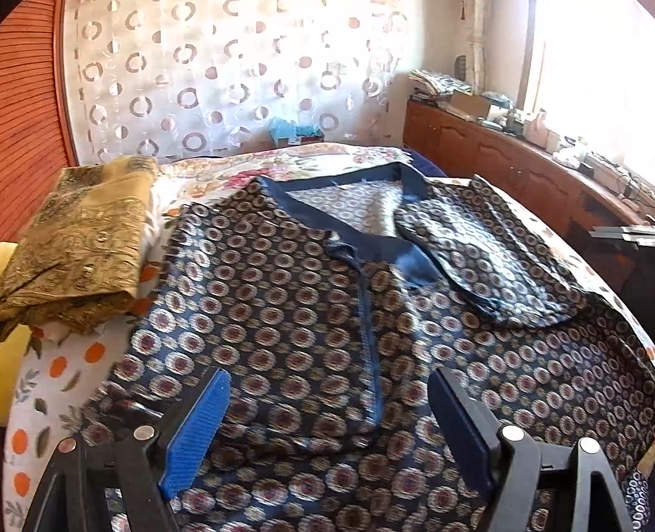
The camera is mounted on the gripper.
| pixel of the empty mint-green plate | Not in frame |
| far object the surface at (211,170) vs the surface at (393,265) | The surface at (211,170) |
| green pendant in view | No |
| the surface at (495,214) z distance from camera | 36.1 cm |
